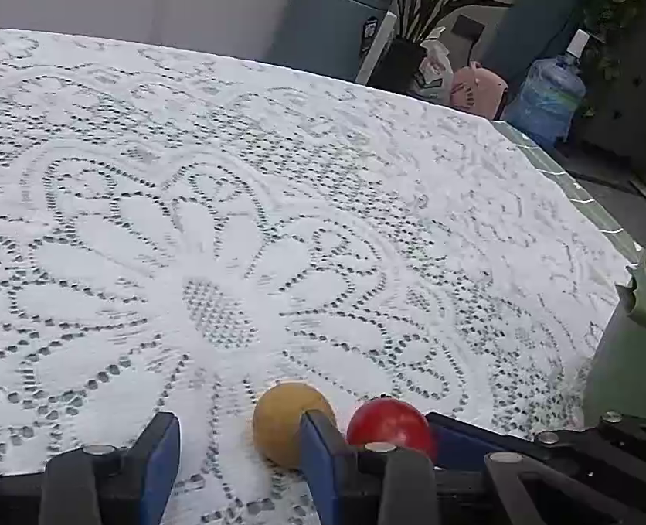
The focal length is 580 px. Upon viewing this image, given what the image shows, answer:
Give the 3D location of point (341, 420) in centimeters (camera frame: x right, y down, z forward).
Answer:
(0.8, 5.7, 20.6)

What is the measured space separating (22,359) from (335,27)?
55.23 inches

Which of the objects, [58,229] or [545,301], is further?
[545,301]

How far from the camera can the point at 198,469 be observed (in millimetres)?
164

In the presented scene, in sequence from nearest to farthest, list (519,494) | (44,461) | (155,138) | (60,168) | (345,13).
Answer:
(519,494)
(44,461)
(60,168)
(155,138)
(345,13)

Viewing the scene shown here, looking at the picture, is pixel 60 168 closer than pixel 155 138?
Yes

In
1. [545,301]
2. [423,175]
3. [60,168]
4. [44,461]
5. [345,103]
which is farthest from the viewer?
[345,103]

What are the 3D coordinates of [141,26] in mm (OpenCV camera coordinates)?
(-457, -625, 1370)

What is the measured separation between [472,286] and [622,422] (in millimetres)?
158

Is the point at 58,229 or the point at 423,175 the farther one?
the point at 423,175

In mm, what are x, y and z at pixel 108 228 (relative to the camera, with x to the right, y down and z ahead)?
(-90, -15, 232)

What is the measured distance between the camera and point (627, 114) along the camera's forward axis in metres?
2.659

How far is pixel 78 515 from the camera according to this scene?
76 millimetres

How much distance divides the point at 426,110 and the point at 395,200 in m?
0.238

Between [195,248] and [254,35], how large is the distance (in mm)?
1455

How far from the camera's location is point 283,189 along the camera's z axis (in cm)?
31.7

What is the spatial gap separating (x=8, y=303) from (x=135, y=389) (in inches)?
2.18

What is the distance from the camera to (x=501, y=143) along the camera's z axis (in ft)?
1.968

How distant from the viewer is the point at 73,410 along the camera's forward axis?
16.0 cm

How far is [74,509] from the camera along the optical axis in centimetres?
7.7

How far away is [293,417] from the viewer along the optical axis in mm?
171

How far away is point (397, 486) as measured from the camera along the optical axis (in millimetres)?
93

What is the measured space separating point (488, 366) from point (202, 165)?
181 mm
